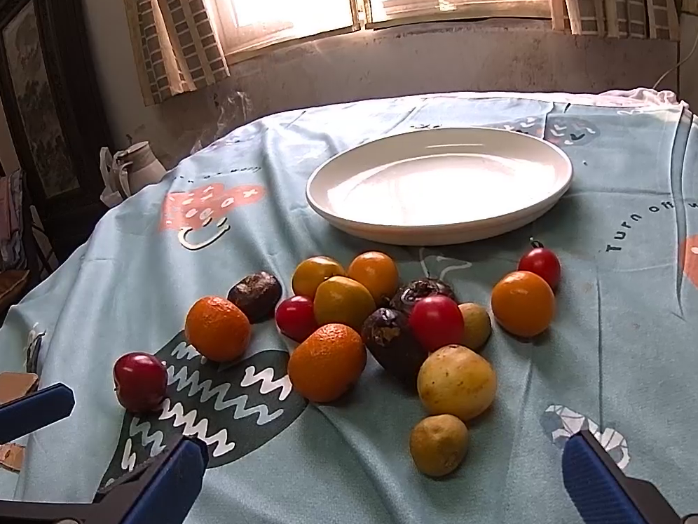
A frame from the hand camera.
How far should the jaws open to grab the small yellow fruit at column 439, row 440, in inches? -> 1.0 in or so.
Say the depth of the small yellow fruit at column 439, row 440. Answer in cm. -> The camera is 18.3 cm from the small yellow fruit at column 439, row 440.
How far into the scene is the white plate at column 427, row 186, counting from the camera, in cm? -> It's 42.3 cm away.
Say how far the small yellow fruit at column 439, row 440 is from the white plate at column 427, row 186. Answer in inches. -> ~11.9 in
